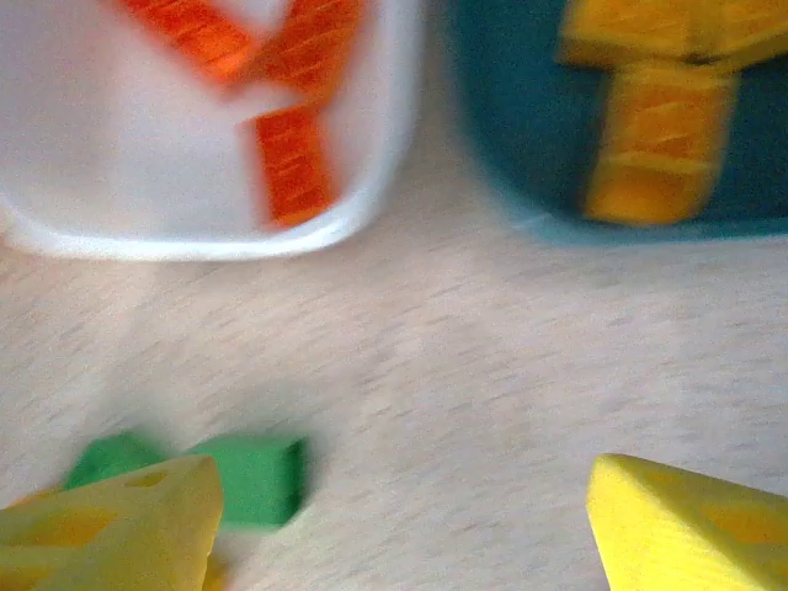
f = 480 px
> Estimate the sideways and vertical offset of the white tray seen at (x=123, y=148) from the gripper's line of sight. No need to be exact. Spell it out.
Left by thirteen centimetres and up by four centimetres.
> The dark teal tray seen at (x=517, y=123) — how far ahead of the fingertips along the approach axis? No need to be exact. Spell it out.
Sixteen centimetres.
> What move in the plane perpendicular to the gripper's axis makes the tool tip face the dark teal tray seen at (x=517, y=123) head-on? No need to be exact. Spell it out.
Right by five centimetres and up by five centimetres.
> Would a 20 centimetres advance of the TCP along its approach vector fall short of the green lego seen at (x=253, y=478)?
No.
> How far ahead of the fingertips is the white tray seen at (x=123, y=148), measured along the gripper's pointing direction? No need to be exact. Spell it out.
Seventeen centimetres.
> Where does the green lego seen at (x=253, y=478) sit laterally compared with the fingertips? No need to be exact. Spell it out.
Left by six centimetres.
